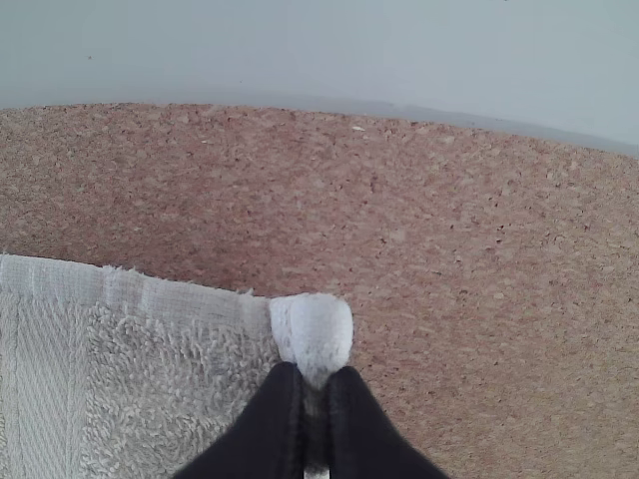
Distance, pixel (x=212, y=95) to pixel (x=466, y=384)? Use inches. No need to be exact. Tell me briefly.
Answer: Taking depth into account, pixel (x=212, y=95) and pixel (x=466, y=384) are 3 inches apart.
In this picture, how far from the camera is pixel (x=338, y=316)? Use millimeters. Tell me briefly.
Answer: The estimated depth of pixel (x=338, y=316) from the camera is 100 millimeters.
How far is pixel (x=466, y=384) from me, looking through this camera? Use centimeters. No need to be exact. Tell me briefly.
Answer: The estimated depth of pixel (x=466, y=384) from the camera is 10 centimeters.
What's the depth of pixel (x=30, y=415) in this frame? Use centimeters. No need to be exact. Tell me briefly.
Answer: From the viewpoint of this photo, pixel (x=30, y=415) is 11 centimeters away.
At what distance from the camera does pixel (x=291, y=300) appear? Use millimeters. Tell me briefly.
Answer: From the lens, pixel (x=291, y=300) is about 103 millimeters away.
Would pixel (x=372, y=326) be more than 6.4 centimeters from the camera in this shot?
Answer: Yes
